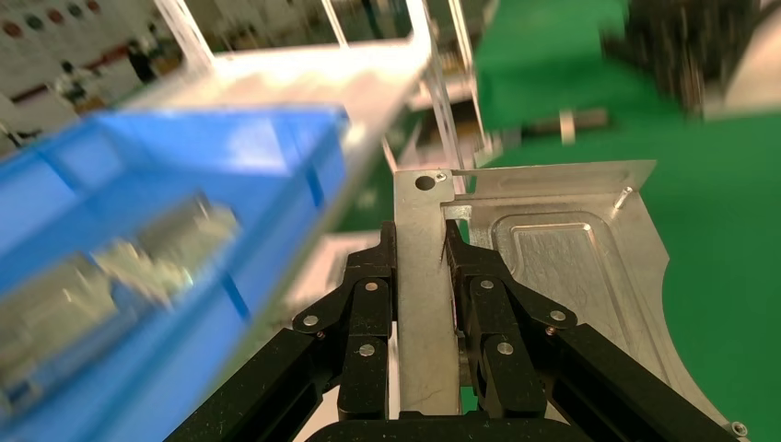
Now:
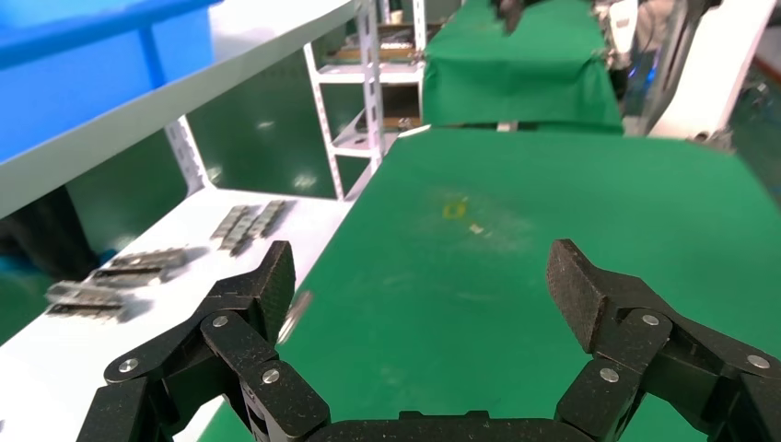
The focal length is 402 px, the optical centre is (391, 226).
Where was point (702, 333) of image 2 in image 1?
on the gripper
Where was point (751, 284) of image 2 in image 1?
out of view
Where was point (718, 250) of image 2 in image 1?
out of view
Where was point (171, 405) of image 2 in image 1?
on the gripper
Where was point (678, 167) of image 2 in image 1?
out of view
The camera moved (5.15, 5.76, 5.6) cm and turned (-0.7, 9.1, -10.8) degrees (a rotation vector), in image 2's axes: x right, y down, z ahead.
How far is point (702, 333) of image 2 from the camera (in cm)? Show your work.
Match in image 1: it moves with the camera, so can't triangulate
Estimated depth: about 10.0 cm
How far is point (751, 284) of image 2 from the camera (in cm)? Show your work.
Match in image 1: out of view, so can't triangulate
Estimated depth: about 45.7 cm
